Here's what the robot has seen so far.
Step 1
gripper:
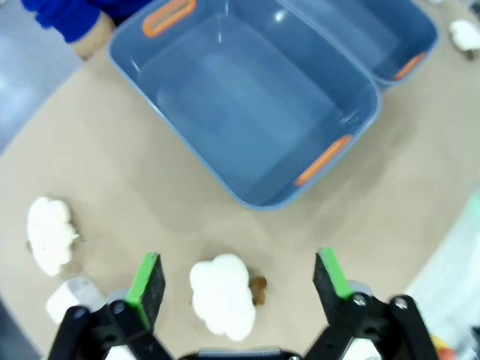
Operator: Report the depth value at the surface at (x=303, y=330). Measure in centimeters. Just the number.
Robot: 32.0
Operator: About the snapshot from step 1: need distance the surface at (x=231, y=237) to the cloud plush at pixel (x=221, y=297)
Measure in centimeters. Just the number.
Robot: 7.7
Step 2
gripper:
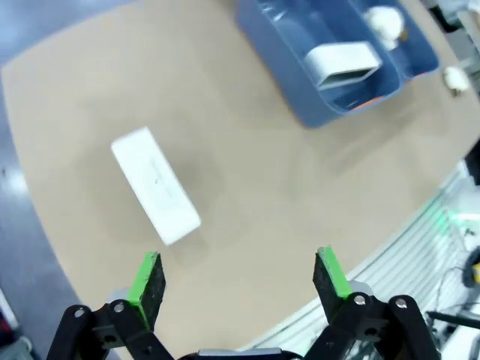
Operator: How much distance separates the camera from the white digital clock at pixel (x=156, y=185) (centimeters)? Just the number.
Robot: 28.8
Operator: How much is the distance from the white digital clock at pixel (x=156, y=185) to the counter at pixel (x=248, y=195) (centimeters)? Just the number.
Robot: 14.3
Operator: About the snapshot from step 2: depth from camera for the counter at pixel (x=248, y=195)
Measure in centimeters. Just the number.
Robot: 38.7
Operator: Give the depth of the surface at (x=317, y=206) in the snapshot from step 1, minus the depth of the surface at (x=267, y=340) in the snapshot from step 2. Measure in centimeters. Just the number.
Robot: -17.5
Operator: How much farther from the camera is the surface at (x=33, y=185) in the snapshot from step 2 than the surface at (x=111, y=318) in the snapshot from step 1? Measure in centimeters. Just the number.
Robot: 22.3
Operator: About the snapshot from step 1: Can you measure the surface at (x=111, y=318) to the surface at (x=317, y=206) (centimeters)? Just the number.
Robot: 29.5
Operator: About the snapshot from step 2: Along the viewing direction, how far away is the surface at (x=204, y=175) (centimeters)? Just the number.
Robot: 37.5
